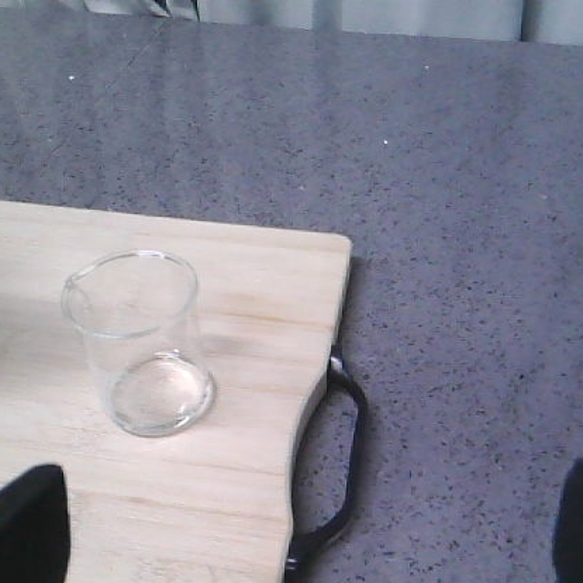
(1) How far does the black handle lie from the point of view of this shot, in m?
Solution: The camera sees the black handle at a depth of 0.253 m.
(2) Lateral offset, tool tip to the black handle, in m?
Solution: Measured sideways from the fingers, the position of the black handle is 0.005 m to the left.
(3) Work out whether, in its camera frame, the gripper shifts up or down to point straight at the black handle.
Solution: As shown by the wrist cam, the gripper reaches the black handle in aim by moving down.
